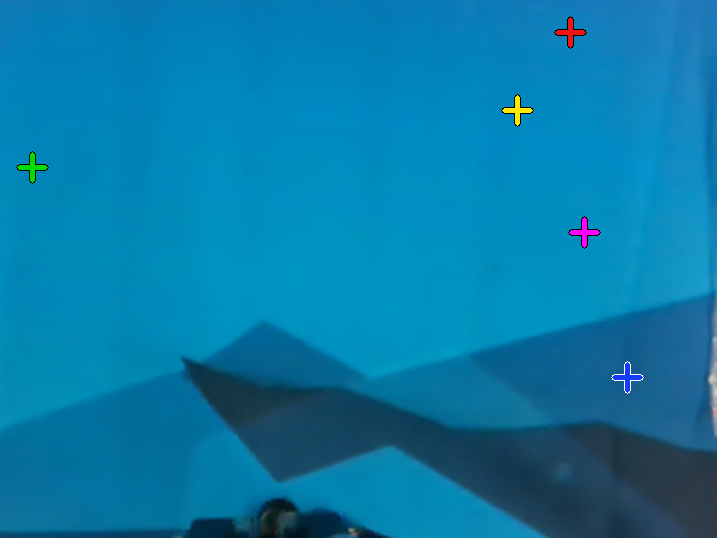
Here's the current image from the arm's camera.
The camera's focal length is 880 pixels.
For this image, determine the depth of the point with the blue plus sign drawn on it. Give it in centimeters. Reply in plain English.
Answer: Approximately 30.6 centimetres.
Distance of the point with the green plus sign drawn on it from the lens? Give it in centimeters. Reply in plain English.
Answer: About 28.1 centimetres.
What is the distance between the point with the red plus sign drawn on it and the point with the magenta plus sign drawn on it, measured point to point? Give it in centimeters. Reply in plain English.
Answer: Looks like 6.4 centimetres.
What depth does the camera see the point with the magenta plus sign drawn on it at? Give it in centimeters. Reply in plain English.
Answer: It's 30.1 centimetres away.
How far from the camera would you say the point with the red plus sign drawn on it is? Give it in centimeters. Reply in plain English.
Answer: It's roughly 29.5 centimetres from the lens.
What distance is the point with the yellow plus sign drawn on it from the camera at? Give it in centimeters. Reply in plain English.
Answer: The depth is 29.5 centimetres.
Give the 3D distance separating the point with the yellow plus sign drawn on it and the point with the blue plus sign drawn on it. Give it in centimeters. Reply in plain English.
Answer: Straight line: 9.6 centimetres.
